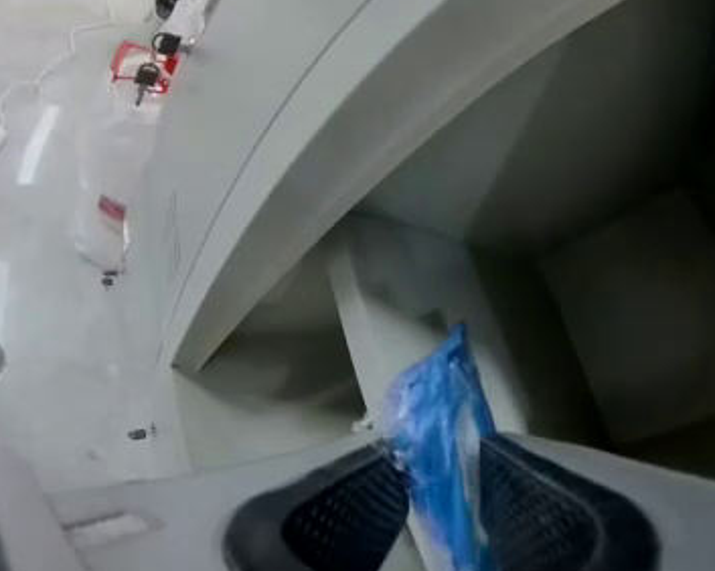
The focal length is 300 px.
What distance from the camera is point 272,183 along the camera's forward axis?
10.6 centimetres

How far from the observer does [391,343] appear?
0.497ft

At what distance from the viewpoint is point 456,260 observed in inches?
9.33

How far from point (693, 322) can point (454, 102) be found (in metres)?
0.440

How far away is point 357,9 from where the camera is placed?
77 mm

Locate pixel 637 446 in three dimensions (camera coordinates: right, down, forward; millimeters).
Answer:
(365, 228, 273)

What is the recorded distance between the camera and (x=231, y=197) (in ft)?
0.452

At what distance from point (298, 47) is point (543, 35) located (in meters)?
0.087

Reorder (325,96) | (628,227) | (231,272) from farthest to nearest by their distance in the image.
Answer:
(628,227) → (231,272) → (325,96)

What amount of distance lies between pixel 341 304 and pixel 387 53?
4.64 inches

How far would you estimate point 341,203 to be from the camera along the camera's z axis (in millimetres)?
109

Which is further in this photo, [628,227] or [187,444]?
[628,227]

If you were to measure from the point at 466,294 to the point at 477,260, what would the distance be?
57 mm

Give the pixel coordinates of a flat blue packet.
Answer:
(446, 462)

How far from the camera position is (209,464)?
0.247 meters

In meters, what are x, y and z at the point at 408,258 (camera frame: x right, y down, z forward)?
(0.032, -0.018, 0.194)

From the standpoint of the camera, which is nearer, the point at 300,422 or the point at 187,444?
the point at 187,444

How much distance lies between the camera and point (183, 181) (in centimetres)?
21.2
